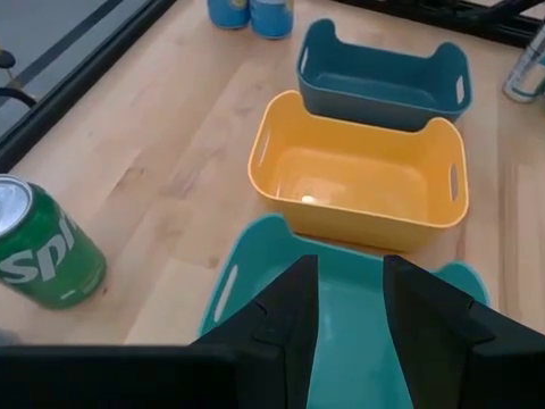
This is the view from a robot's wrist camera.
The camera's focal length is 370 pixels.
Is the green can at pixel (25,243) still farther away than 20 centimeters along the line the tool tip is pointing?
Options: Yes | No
No
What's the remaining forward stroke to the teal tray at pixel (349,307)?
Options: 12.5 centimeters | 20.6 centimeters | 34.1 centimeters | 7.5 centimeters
20.6 centimeters
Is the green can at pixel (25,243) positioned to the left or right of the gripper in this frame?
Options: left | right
left
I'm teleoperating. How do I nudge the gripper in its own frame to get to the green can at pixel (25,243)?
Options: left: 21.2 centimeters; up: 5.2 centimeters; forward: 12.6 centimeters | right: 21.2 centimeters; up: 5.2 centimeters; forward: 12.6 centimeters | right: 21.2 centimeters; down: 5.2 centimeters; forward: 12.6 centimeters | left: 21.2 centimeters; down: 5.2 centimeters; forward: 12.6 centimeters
left: 21.2 centimeters; down: 5.2 centimeters; forward: 12.6 centimeters
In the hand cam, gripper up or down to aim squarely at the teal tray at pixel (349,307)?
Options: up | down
down
